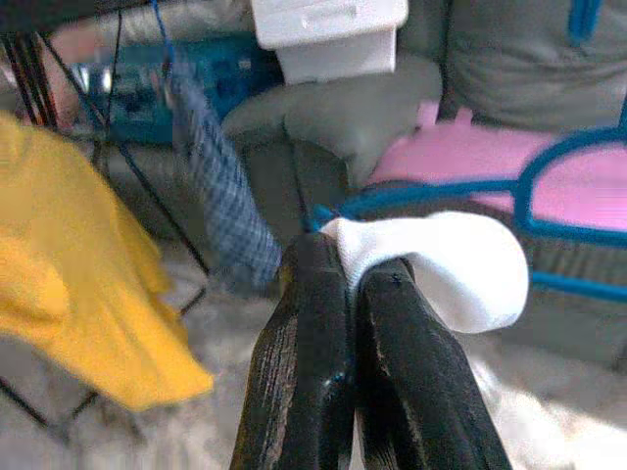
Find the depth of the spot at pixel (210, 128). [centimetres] 52.9
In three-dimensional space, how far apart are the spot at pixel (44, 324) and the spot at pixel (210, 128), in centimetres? 30.1
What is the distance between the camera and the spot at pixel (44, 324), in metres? 0.409
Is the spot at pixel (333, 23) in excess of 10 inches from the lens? yep
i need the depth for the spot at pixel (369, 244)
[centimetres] 8.2
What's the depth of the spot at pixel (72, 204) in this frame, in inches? 20.9
